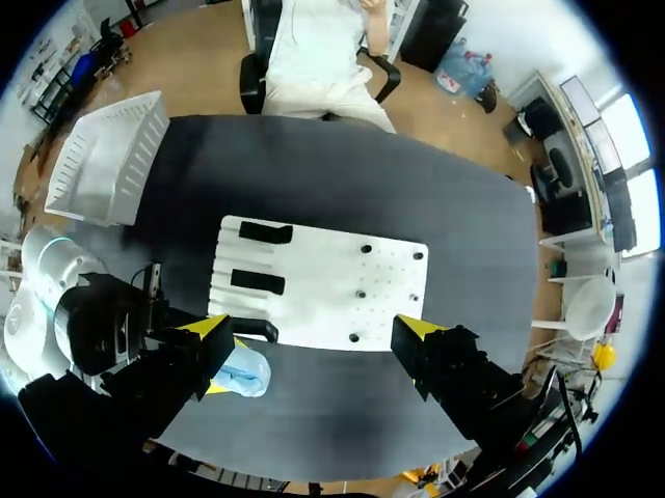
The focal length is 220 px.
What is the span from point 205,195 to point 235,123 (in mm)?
136

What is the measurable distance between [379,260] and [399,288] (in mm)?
49

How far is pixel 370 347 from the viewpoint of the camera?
273 mm

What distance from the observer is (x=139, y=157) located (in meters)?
0.250

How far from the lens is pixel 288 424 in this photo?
0.249 m

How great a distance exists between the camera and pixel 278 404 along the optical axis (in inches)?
10.00

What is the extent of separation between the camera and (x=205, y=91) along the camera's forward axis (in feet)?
3.721

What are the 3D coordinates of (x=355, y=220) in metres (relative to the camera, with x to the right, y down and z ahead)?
(0.049, -0.030, 0.303)

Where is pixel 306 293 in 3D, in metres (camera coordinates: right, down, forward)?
(-0.019, 0.065, 0.277)

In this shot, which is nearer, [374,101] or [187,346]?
[187,346]

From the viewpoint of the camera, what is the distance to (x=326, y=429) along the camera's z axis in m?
0.252

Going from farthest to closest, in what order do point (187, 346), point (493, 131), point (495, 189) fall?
point (493, 131) > point (495, 189) > point (187, 346)

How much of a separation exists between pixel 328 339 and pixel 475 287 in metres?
0.263

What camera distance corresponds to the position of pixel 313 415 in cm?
25.5

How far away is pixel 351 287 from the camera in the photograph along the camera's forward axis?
0.282 metres

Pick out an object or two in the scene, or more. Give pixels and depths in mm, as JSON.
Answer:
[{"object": "board", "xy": [333, 281], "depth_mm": 282}, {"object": "case", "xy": [246, 375], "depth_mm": 126}]

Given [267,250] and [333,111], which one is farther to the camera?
[333,111]

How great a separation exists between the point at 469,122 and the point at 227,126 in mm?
1838
